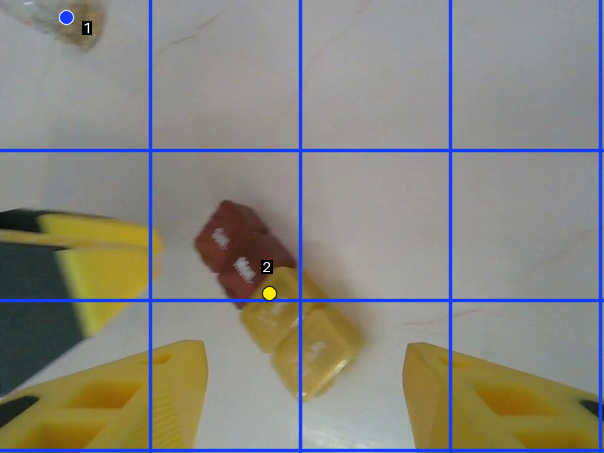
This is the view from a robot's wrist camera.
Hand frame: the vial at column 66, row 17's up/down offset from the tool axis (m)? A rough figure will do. Up by 0.09 meters.
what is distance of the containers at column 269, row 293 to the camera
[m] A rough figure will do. 0.19 meters.
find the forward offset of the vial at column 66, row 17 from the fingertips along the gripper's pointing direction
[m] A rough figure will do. 0.32 meters.
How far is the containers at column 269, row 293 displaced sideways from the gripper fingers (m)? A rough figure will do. Left by 0.02 meters.
